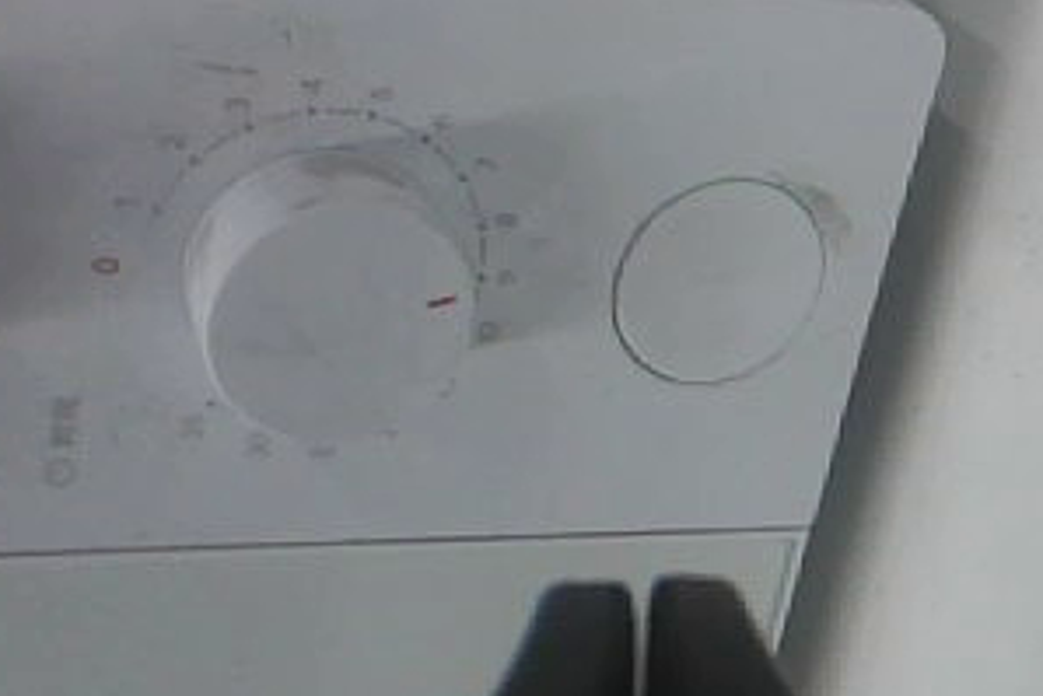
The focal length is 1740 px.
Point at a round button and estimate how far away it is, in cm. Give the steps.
Pixel: (719, 281)
Opposite edges: (638, 361), (799, 201)
Span in the image = sqrt((799 - 638)^2 + (361 - 201)^2) = 227 px
Real span: about 3.5 cm
Distance = focal length * real span / span in the image = 1740 * 3.5 / 227 = 26.8 cm
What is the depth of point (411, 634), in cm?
28.1
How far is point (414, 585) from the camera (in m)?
0.28
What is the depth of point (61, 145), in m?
0.23
